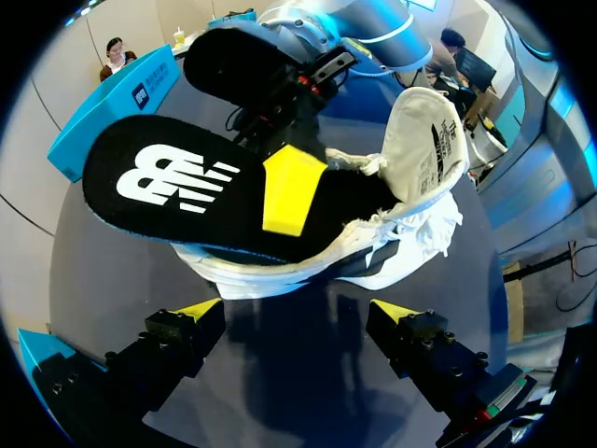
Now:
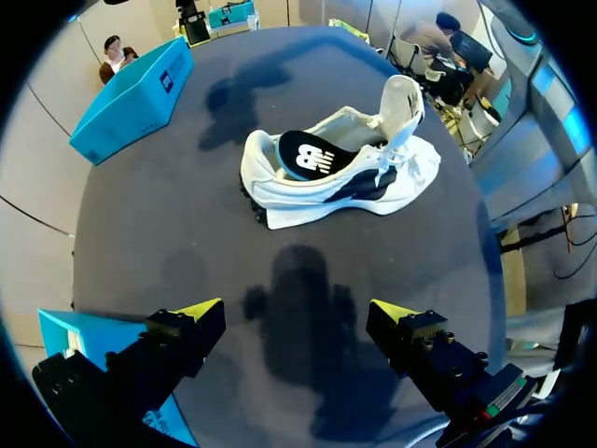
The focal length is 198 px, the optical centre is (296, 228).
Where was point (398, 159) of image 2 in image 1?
[406, 230]
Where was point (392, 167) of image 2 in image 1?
[393, 241]
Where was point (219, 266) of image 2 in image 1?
hidden
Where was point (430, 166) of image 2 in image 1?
[445, 227]
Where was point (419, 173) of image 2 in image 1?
[431, 236]
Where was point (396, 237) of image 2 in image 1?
hidden
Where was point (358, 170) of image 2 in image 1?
[336, 257]
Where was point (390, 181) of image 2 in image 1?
[388, 255]
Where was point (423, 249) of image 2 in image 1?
hidden
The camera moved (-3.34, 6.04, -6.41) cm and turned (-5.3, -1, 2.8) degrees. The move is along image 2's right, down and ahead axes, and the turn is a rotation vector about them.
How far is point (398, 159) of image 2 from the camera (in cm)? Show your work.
Match in image 1: (406, 230)
Lens distortion: too large to triangulate
Estimated depth ≈ 18.4 cm
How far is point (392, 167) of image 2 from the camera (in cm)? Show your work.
Match in image 1: (393, 241)
Lens distortion: too large to triangulate
Estimated depth ≈ 19.8 cm
